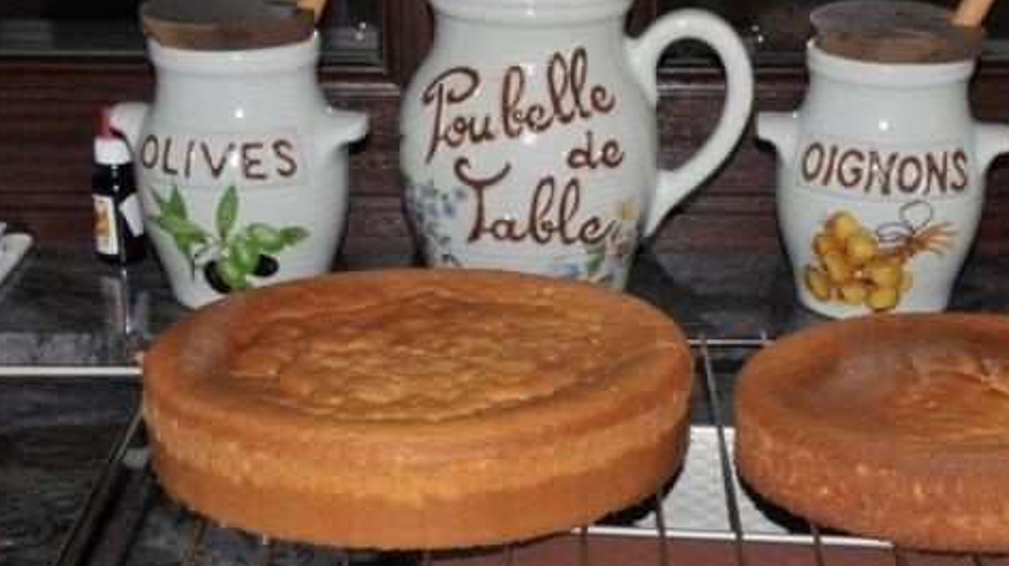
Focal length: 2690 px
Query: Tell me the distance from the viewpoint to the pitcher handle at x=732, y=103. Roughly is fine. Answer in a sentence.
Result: It's 4 ft away.
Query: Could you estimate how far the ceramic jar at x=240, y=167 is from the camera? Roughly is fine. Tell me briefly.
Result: Somewhere near 4 ft.
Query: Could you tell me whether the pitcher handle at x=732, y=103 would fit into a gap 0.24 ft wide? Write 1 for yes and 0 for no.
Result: 1
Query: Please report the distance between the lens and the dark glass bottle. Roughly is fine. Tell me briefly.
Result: Approximately 5 ft.
